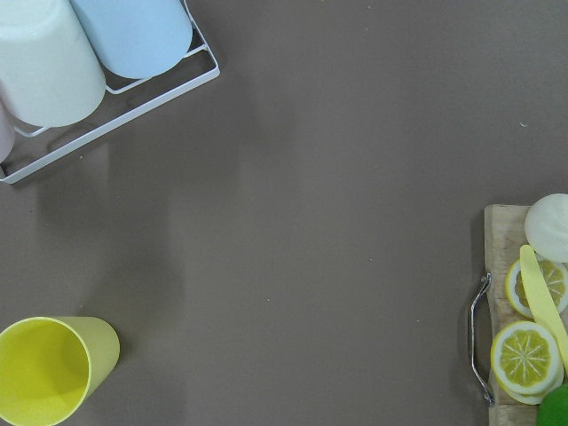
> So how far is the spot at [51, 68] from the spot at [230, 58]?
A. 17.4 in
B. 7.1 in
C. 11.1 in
B
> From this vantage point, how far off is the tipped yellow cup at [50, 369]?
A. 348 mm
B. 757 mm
A
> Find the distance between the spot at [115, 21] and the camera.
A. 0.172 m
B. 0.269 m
B
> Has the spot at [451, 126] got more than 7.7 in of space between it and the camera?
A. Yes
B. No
A
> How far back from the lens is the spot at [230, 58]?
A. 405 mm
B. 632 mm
A
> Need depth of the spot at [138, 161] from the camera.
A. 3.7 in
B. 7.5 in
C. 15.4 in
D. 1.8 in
C
